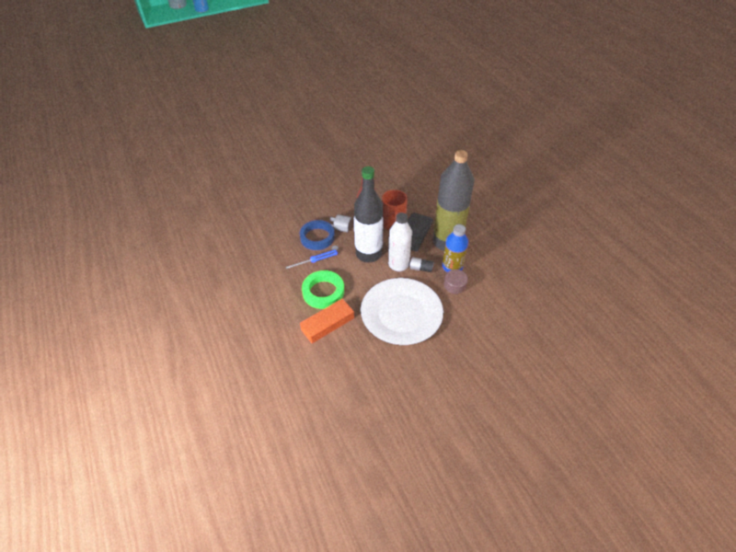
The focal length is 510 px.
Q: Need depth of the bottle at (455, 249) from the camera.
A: 4.5 ft
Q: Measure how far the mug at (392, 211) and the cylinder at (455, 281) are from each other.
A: 0.9 ft
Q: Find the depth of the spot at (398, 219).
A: 4.3 ft
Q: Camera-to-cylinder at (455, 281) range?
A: 4.5 ft
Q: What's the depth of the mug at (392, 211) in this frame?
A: 4.8 ft
